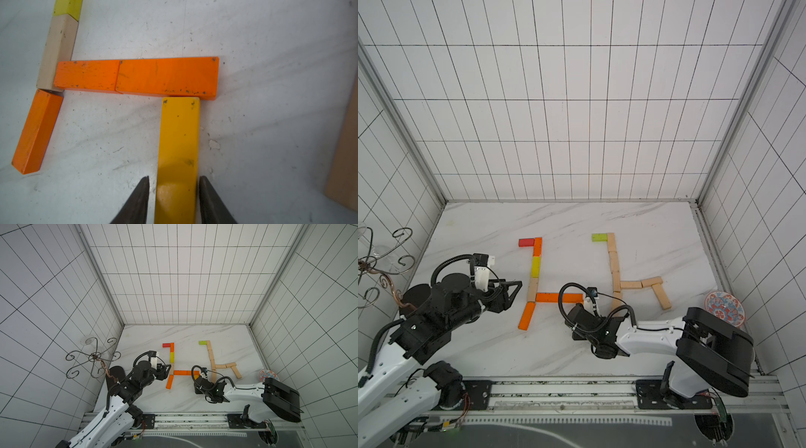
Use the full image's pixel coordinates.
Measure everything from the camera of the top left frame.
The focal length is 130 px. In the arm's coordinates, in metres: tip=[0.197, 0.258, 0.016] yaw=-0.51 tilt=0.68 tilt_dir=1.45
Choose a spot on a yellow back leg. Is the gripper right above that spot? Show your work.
Yellow back leg: at (179, 136)
Going straight down, the gripper lands at: (174, 183)
Offset right in the picture ≈ 0.007 m
Offset up in the picture ≈ 0.034 m
Picture right, in the arm's axes = (cos(yaw), sin(yaw)) = (cos(-0.51), sin(-0.51)) = (0.873, -0.488)
Picture up, in the arm's axes = (-sin(yaw), cos(yaw)) = (0.488, 0.873)
Move = offset right × picture right + offset up × picture up = 0.007 × (0.873, -0.488) + 0.034 × (0.488, 0.873) = (0.023, 0.026) m
Goal = tip + move = (0.197, 0.258) + (0.023, 0.026) = (0.220, 0.284) m
Distance to move = √(0.023² + 0.026²) = 0.035 m
Lined up (within 0.02 m)? 0.035 ≥ 0.02, so no
